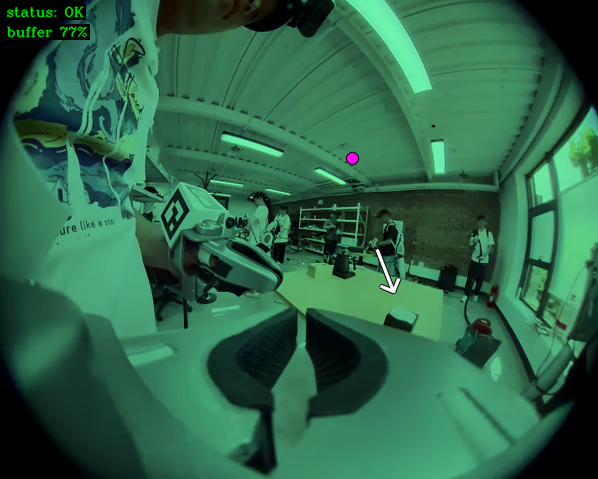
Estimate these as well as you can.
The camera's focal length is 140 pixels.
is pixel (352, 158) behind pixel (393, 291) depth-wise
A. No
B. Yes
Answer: B.
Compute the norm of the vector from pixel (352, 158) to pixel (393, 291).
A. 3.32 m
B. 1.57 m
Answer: A.
